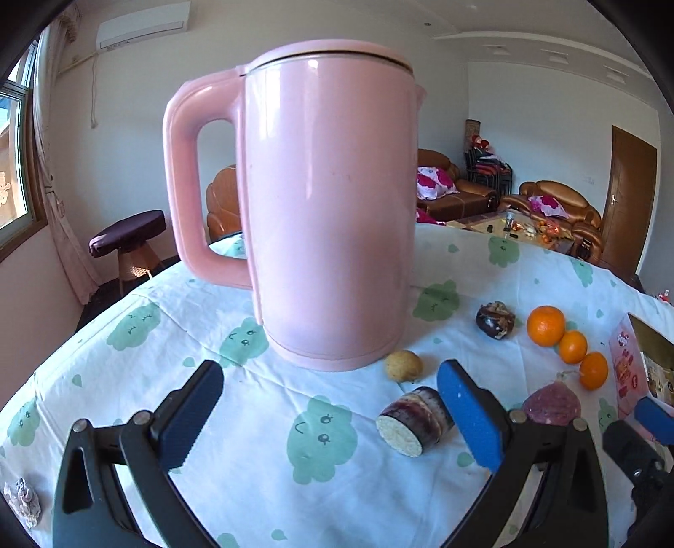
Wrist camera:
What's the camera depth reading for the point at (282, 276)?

6.8 inches

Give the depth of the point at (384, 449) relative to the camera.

5.5 inches

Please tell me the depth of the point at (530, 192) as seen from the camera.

103.3 inches

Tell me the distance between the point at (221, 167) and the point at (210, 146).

8.6 inches

